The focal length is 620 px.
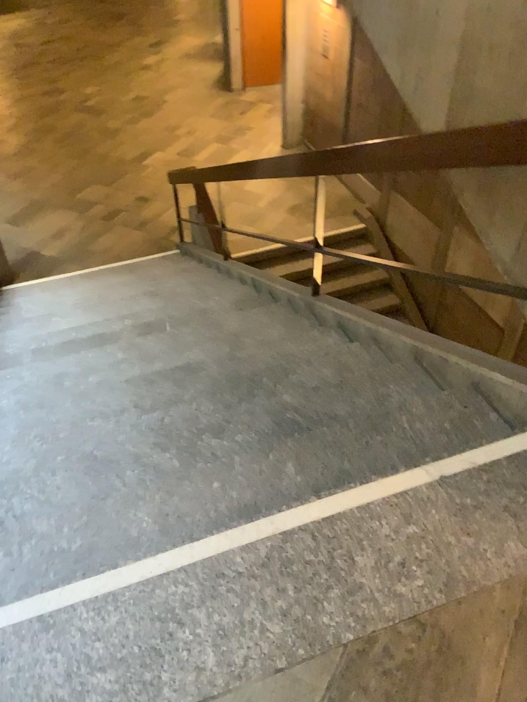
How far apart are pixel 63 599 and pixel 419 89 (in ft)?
6.72

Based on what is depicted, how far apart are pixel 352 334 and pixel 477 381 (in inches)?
32.3

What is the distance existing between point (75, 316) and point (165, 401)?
211 cm

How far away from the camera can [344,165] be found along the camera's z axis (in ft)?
8.06

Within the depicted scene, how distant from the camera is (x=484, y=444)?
1.72m

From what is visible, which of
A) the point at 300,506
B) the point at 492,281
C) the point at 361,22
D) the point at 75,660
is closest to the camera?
the point at 75,660

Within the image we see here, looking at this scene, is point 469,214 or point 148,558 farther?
point 469,214

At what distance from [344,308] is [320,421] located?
1.00m

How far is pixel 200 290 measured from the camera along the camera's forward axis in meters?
4.40

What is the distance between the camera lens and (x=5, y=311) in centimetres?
485

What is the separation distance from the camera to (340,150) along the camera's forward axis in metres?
2.50

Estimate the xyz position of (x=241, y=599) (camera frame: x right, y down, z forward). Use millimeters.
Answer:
(-49, 558, 1390)

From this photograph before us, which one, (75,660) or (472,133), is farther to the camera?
(472,133)

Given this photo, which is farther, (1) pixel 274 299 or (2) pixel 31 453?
(1) pixel 274 299

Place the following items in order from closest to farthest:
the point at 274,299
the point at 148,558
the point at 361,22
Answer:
the point at 148,558 < the point at 361,22 < the point at 274,299

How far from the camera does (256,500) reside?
1735 mm

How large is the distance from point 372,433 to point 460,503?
452 mm

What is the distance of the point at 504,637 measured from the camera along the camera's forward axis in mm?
1316

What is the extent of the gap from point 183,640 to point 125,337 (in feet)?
8.05

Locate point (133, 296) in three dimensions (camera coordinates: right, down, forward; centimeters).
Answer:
(-99, -42, 468)

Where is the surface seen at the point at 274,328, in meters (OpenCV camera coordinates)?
(0.05, -0.12, 3.20)

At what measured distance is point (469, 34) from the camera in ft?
6.35

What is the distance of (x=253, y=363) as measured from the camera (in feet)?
9.07
